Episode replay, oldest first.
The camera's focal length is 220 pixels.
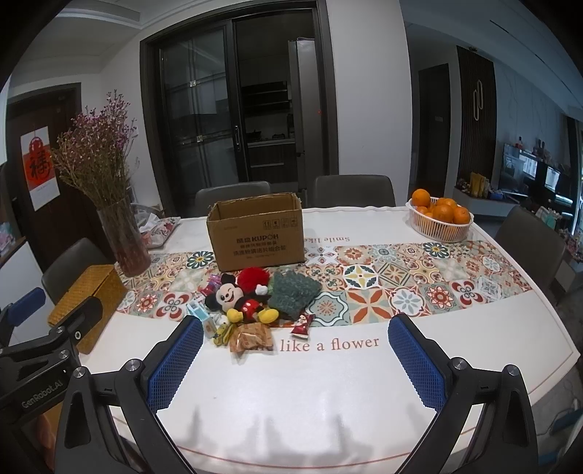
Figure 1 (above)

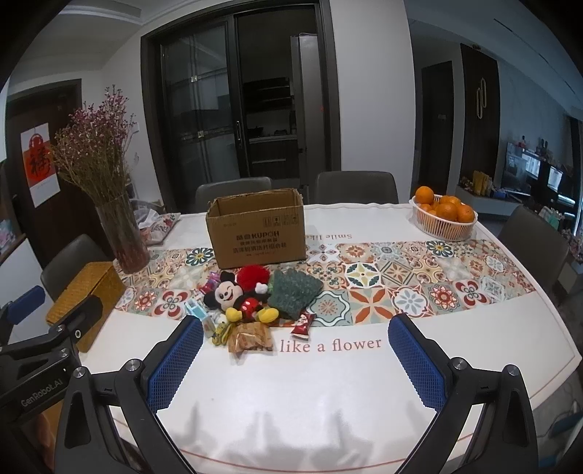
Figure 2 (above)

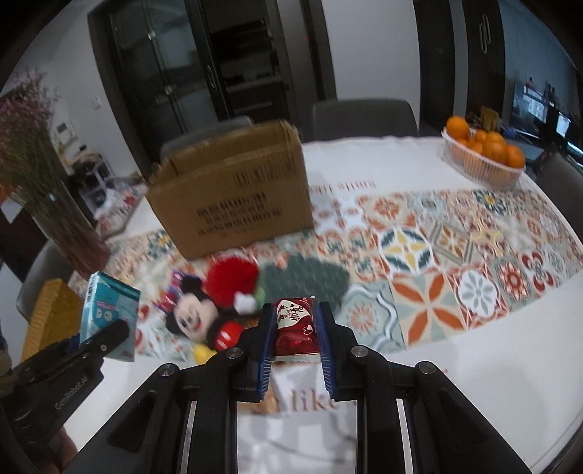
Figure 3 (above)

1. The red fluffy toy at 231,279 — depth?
Roughly 26.9 centimeters.
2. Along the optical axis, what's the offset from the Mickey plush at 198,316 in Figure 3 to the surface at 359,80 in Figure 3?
81.5 centimeters farther.
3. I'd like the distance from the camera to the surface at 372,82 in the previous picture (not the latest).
Roughly 119.9 centimeters.
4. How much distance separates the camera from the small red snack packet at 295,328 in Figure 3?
Approximately 10.9 centimeters.
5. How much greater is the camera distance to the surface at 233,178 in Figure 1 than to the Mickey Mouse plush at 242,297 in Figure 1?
Depth difference is 136.9 centimeters.
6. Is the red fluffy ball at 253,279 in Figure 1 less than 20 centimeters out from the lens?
No
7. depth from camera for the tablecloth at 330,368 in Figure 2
That's 33.6 centimeters.
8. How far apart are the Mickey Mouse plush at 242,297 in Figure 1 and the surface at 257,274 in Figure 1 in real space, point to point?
They're about 6.8 centimeters apart.
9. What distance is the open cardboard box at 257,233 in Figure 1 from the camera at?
The open cardboard box at 257,233 in Figure 1 sits about 54.0 centimeters away.
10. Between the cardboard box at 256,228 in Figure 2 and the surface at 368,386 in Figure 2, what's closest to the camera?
The surface at 368,386 in Figure 2 is closest.
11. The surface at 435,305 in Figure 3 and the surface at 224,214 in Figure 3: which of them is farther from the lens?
The surface at 224,214 in Figure 3.
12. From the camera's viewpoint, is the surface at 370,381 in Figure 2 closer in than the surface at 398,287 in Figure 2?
Yes
